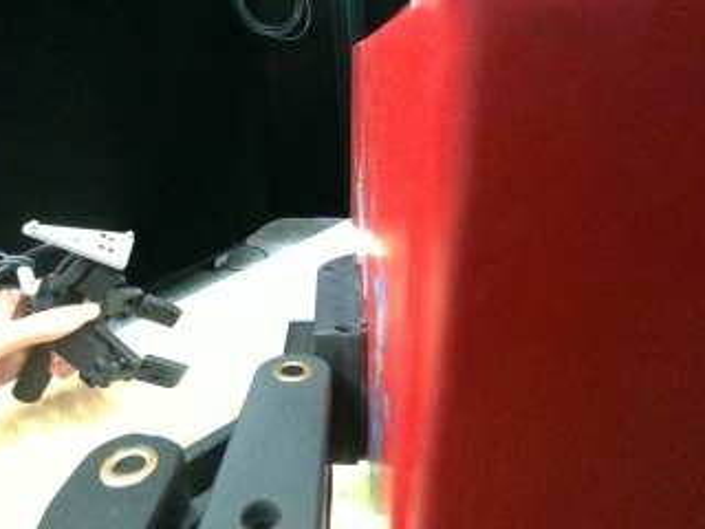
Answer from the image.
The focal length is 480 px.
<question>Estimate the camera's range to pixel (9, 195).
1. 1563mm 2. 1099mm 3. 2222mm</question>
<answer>2. 1099mm</answer>
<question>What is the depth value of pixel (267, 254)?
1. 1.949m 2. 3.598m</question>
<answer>1. 1.949m</answer>
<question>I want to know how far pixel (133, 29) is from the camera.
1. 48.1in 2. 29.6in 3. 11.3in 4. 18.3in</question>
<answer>1. 48.1in</answer>
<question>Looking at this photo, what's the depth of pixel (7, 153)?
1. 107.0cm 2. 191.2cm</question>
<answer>1. 107.0cm</answer>
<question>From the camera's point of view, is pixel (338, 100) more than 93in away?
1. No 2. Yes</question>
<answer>1. No</answer>
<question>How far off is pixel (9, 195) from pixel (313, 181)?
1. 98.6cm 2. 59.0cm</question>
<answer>1. 98.6cm</answer>
